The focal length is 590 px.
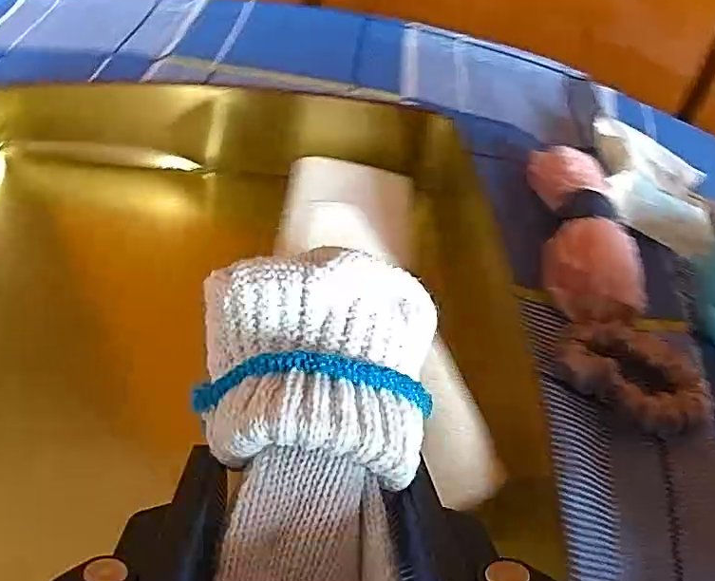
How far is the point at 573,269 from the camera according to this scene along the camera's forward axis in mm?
265

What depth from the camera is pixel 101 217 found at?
0.857 ft

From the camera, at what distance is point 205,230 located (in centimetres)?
26.7

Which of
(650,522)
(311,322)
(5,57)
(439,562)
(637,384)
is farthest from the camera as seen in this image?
(5,57)

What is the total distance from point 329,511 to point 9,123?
27.5 centimetres

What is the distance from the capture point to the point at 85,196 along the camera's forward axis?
268 millimetres

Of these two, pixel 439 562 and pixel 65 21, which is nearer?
pixel 439 562

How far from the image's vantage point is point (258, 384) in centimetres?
9.9

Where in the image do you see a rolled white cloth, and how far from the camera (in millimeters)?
(356, 205), 265 millimeters

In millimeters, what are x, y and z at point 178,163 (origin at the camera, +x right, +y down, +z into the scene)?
(-93, -67, 290)

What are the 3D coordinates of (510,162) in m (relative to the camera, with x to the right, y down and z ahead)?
(0.097, -0.080, 0.353)

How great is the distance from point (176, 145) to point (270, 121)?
51 mm

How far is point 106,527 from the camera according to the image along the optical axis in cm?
17.2

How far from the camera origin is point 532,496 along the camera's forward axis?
0.16 metres

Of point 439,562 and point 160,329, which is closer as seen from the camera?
point 439,562

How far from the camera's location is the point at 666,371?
24.9 centimetres

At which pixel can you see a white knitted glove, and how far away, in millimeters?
(318, 338), 104 millimeters

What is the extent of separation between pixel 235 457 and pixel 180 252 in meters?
0.17

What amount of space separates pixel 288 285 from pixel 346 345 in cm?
1.5
